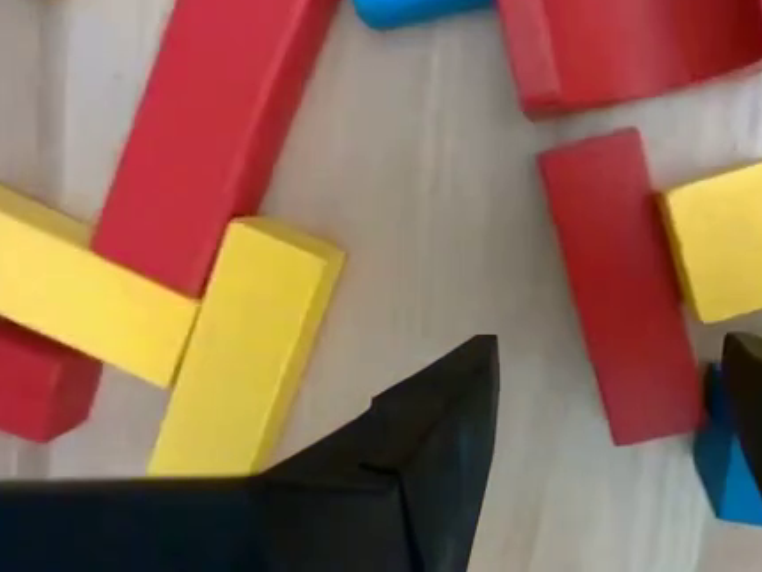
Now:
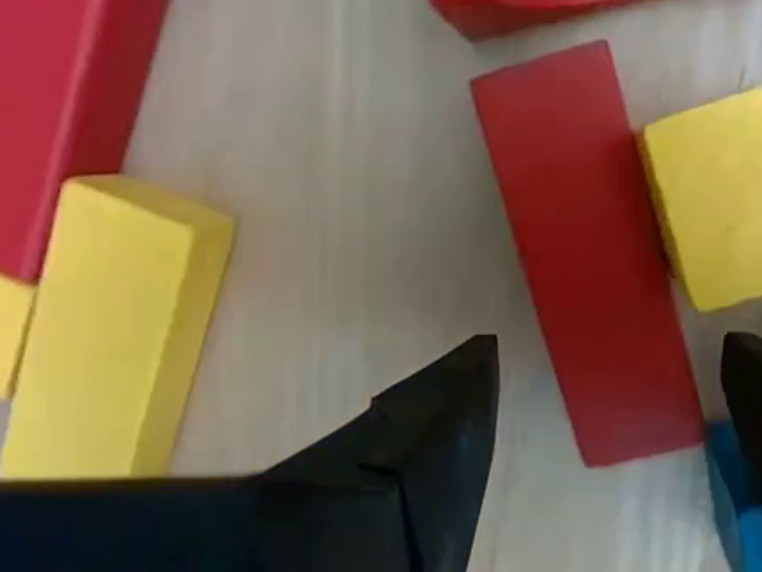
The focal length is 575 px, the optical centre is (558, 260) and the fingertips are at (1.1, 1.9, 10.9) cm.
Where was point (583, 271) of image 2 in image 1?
[615, 292]
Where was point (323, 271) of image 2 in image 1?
[411, 293]
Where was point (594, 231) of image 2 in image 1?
[623, 263]
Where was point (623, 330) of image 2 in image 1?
[645, 336]
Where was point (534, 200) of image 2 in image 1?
[581, 242]
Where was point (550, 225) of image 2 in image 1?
[591, 259]
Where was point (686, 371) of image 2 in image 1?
[693, 371]
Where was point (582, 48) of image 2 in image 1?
[619, 133]
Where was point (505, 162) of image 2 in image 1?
[561, 214]
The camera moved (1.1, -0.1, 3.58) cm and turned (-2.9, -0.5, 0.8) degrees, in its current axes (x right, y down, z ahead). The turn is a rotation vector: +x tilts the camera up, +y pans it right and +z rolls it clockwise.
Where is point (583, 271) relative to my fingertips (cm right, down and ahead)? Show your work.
In image 1: (615, 292)
Lens distortion: small
With the camera's turn undone = (615, 292) rotated by (2.9, 0.5, -0.8) degrees = (620, 262)
Disparity in x = 620 - 583 = 37 px
Pixels from centre = 620 - 558 = 62 px
Depth = (focal length * move right - pixels from centre * move ahead) / disparity = (575 * 1.1 - 62 * 3.58) / 37 = (632.5 - 221.96) / 37 = 410.54 / 37 = 11.1 cm
Right of the camera = (x - centre x) * depth / focal length = (583 - 558) * 11.1 / 575 = 0.5 cm
Down from the camera = (y - centre y) * depth / focal length = (271 - 260) * 11.1 / 575 = 0.2 cm
Offset = (right, down, depth) - fingertips = (0.5, 0.2, 11.1) - (1.1, 1.9, 10.9) = (-0.6, -1.7, 0.2) cm
Is that point where the fingertips would close? maybe
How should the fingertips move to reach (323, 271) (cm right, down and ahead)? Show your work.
In image 1: (411, 293)
Lens distortion: small
With the camera's turn undone = (411, 293) rotated by (2.9, 0.5, -0.8) degrees = (417, 266)
Disparity in x = 417 - 323 = 94 px
Pixels from centre = 417 - 558 = -141 px
Depth = (focal length * move right - pixels from centre * move ahead) / disparity = (575 * 1.1 - (-141) * 3.58) / 94 = (632.5 - (-504.78)) / 94 = 1137.28 / 94 = 12.1 cm
Right of the camera = (x - centre x) * depth / focal length = (323 - 558) * 12.1 / 575 = -4.9 cm
Down from the camera = (y - centre y) * depth / focal length = (271 - 260) * 12.1 / 575 = 0.2 cm
Offset = (right, down, depth) - fingertips = (-4.9, 0.2, 12.1) - (1.1, 1.9, 10.9) = (-6.0, -1.7, 1.2) cm
Is that point where the fingertips would close? no
